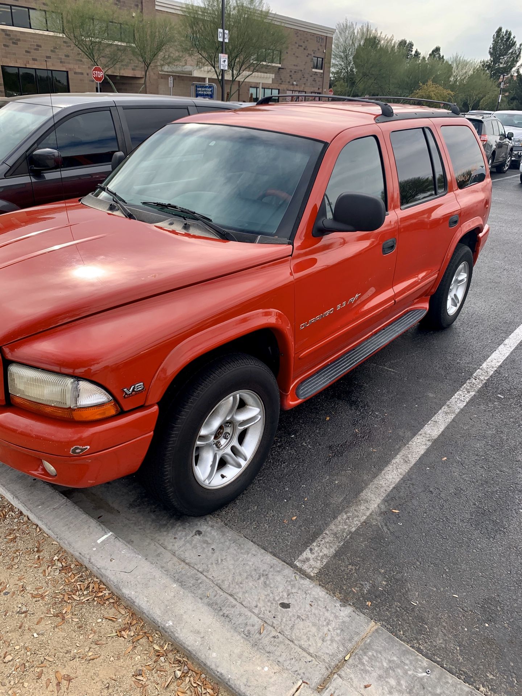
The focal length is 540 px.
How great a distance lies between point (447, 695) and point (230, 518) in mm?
1277

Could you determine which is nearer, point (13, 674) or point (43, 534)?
point (13, 674)

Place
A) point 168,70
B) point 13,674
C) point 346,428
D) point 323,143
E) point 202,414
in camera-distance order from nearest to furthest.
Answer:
point 13,674 < point 202,414 < point 323,143 < point 346,428 < point 168,70

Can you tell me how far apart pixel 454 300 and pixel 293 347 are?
2919 millimetres

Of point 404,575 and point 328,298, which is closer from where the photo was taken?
point 404,575

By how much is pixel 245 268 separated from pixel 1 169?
145 inches

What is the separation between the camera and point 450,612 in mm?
2324

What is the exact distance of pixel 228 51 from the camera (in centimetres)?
3822

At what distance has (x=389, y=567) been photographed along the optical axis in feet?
8.36

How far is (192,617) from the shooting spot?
2.12m

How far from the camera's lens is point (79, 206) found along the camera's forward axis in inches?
132

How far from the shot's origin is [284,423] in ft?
12.2

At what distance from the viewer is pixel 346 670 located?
1979mm

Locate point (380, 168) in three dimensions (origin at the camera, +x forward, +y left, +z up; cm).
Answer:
(353, -79, 118)

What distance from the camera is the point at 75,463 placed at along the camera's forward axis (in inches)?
83.7

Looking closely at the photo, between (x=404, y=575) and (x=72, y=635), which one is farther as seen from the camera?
(x=404, y=575)

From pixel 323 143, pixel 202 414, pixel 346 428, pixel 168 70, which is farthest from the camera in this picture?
pixel 168 70

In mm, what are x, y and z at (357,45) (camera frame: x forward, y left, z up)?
(54250, -9811, 30643)

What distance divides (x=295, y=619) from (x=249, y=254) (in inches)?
64.8

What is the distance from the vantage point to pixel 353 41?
54438mm

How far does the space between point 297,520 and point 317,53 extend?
57.4m

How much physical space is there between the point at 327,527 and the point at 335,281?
1362mm

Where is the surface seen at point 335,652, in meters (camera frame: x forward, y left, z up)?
(2.05, -0.28, -1.16)
